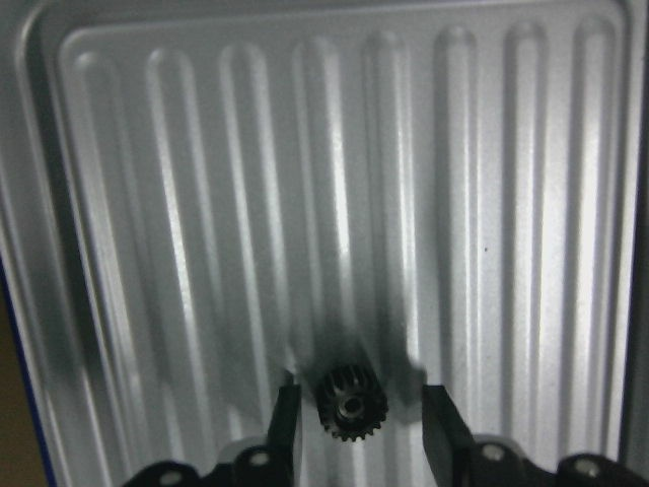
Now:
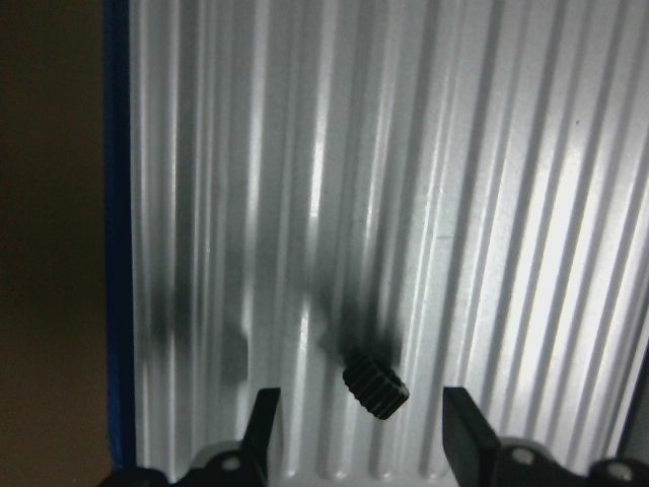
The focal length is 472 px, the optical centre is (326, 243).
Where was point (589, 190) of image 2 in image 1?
[517, 311]
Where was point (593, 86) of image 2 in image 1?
[497, 211]
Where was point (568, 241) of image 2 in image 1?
[505, 364]
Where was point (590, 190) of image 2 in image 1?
[518, 311]
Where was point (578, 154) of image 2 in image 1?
[496, 279]
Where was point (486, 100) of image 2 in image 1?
[385, 245]
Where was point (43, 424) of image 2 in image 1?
out of view
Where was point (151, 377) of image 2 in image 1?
out of view
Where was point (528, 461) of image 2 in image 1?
on the gripper
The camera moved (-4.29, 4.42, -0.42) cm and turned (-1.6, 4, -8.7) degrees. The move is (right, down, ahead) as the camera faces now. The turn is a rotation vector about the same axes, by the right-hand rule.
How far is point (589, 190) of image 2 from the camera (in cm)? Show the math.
Same point in image 1: (517, 311)
Lens distortion: small
Corrected for the turn = (517, 311) rotated by (1.6, -4, 8.7) degrees = (468, 321)
Parallax in y = 321 - 190 = 131 px
Pixels from centre = 321 - 243 = 78 px
Depth = (focal length * move down - pixels from centre * move ahead) / parallax = (472 * 4.42 - 78 * (-0.42)) / 131 = (2086.24 - (-32.76)) / 131 = 2119 / 131 = 16.2 cm
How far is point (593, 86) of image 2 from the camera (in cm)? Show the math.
Same point in image 1: (497, 211)
Lens distortion: small
Corrected for the turn = (497, 211) rotated by (1.6, -4, 8.7) degrees = (465, 222)
Parallax in y = 222 - 86 = 136 px
Pixels from centre = 222 - 243 = -21 px
Depth = (focal length * move down - pixels from centre * move ahead) / parallax = (472 * 4.42 - (-21) * (-0.42)) / 136 = (2086.24 - 8.82) / 136 = 2077.42 / 136 = 15.3 cm
